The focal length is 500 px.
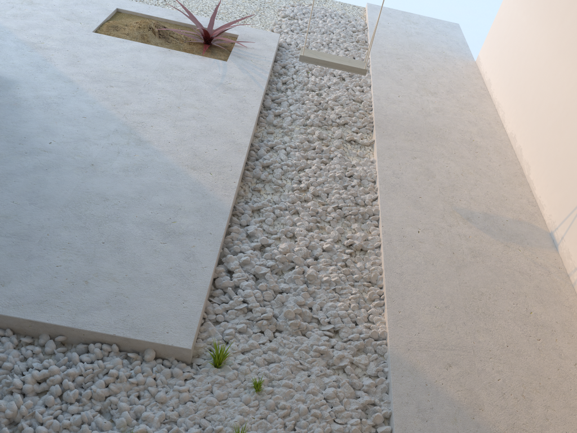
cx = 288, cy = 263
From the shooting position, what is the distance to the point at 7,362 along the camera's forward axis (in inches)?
73.1

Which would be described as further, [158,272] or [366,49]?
[366,49]

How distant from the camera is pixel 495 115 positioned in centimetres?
410

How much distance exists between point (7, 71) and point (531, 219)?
3408 mm

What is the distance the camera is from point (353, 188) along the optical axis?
10.0 ft

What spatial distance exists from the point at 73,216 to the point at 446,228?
6.58ft

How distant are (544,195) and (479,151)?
62 centimetres

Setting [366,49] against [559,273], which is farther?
[366,49]

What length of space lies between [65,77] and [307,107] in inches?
64.3

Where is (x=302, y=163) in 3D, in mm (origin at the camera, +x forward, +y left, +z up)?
(3135, -91, 628)

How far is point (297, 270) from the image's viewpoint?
243 cm

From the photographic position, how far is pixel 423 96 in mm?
4107

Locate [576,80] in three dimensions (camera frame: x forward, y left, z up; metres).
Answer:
(3.08, -1.79, 1.13)

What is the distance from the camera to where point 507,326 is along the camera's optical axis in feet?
7.95

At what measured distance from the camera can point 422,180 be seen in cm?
321

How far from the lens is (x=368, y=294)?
7.96 feet

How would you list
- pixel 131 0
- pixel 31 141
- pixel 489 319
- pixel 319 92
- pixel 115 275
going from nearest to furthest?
pixel 115 275, pixel 489 319, pixel 31 141, pixel 319 92, pixel 131 0

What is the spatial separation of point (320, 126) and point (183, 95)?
0.97 m

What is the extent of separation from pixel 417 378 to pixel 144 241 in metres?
1.36

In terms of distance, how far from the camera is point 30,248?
2.15 metres

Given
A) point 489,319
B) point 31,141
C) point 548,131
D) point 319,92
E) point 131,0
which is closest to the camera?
point 489,319

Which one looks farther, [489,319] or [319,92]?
[319,92]

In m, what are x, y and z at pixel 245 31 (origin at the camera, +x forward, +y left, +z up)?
(4.25, 0.36, 1.98)
